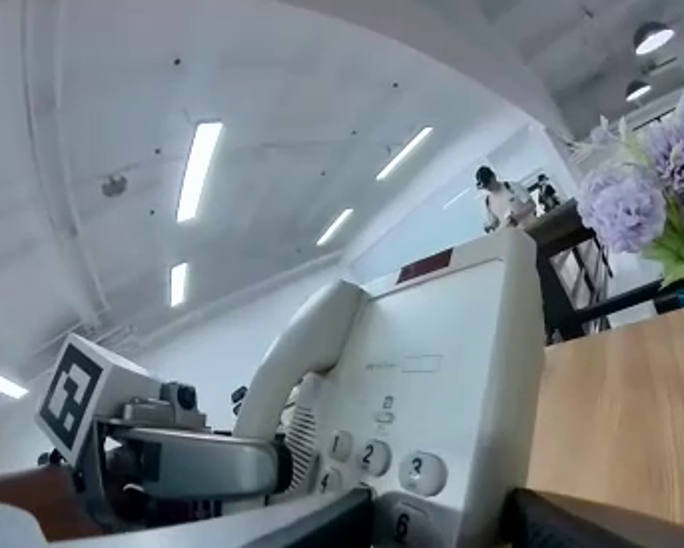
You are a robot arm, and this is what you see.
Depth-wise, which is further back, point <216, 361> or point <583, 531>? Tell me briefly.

Point <216, 361>, by depth.

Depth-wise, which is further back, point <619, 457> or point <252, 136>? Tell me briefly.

Point <252, 136>, by depth.

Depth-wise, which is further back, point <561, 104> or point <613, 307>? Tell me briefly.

Point <561, 104>, by depth.

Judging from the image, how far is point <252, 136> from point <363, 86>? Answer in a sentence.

I get 1.51 meters.

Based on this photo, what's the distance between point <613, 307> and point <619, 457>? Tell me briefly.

Roughly 0.45 meters in a straight line.

